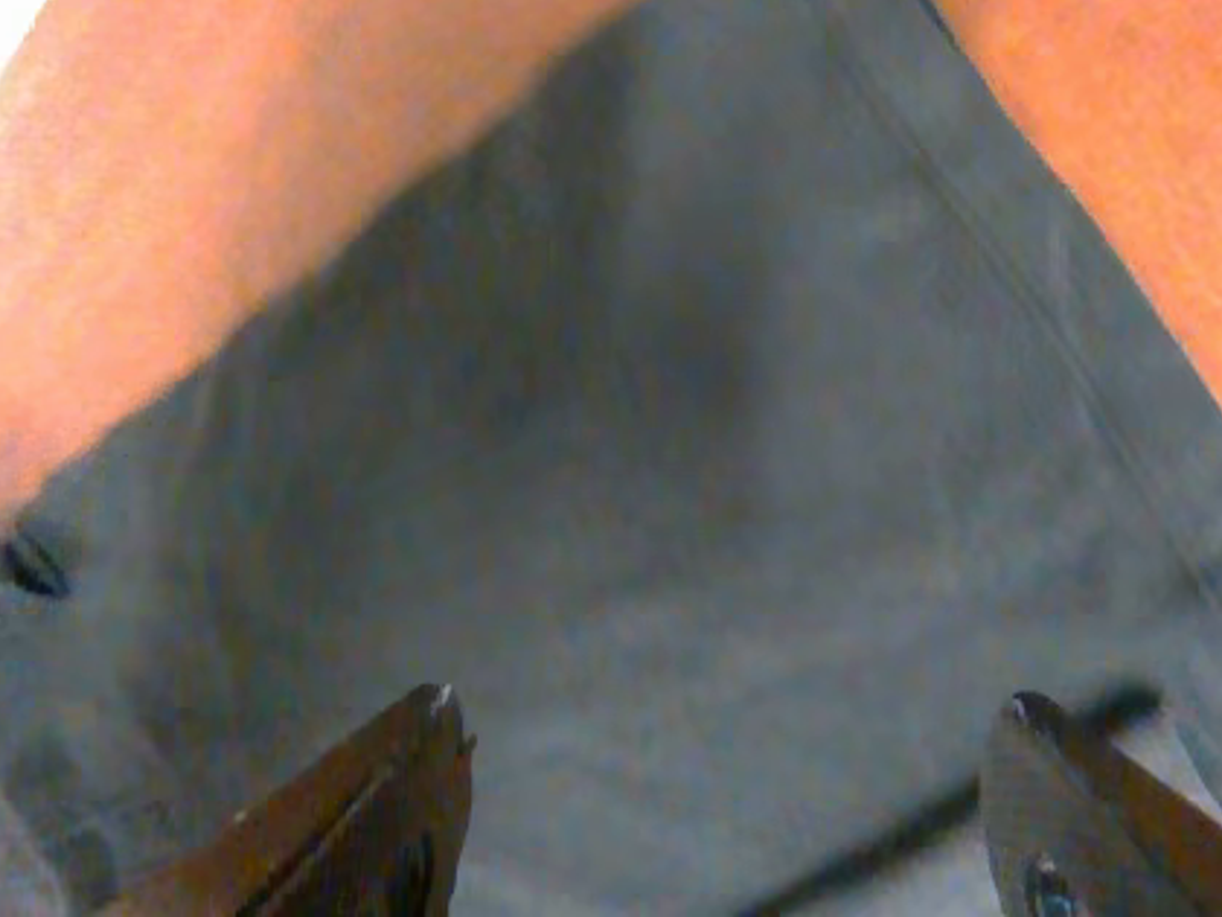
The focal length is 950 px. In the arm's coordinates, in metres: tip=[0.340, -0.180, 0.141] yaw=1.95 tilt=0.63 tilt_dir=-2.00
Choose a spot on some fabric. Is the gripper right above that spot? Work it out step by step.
Fabric: pixel (717, 449)
Going straight down, the gripper lands at: (1004, 544)
Error right in the image ≈ -0.079 m
Error up in the image ≈ 0.021 m
Image right, in the arm's axes = (cos(yaw), sin(yaw)) = (cos(1.95), sin(1.95)) = (-0.370, 0.929)
Image up, in the arm's axes = (-sin(yaw), cos(yaw)) = (-0.929, -0.370)
Move = error right × image right + error up × image up = -0.079 × (-0.370, 0.929) + 0.021 × (-0.929, -0.370) = (0.010, -0.081) m
Target = tip + move = (0.340, -0.180) + (0.010, -0.081) = (0.350, -0.261) m
Distance to move = √(0.010² + (-0.081)²) = 0.082 m
Lined up (within 0.02 m)? 0.082 ≥ 0.02, so no
